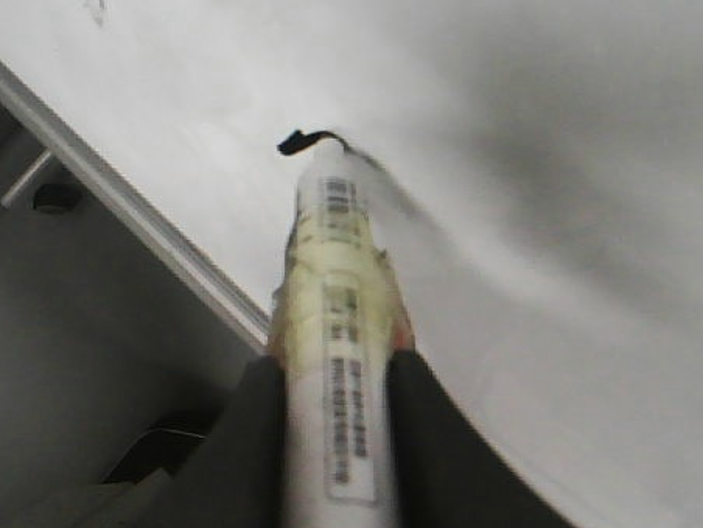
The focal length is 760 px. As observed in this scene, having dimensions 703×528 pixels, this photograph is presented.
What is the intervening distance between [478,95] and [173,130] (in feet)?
0.40

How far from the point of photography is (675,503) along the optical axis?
171 millimetres

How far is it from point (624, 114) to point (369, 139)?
2.51 inches

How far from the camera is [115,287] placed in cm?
124.1

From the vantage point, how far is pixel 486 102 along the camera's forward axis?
140 millimetres

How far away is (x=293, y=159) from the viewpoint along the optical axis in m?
0.20

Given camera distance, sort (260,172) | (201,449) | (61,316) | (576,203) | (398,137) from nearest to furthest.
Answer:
(201,449) < (576,203) < (398,137) < (260,172) < (61,316)

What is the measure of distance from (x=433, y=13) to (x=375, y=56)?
0.02m

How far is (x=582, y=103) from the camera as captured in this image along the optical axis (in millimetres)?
124

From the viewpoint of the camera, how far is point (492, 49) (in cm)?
13.1

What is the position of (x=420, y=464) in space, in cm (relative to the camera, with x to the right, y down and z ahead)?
(0.8, 2.2, 8.7)

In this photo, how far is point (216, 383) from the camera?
1182 millimetres

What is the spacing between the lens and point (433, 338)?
0.20 metres

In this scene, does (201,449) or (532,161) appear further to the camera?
(532,161)

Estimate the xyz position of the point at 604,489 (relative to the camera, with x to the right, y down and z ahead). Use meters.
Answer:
(0.060, 0.053, 0.187)

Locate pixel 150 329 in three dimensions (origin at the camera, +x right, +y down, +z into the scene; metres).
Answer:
(-0.320, 0.103, 1.218)

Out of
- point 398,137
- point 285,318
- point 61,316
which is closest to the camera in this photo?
point 285,318

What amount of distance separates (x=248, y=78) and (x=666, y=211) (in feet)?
0.35

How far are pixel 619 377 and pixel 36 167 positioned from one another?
124.4 centimetres

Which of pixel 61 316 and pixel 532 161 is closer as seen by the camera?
pixel 532 161

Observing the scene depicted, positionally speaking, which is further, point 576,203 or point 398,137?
point 398,137

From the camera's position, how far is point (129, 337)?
48.22 inches
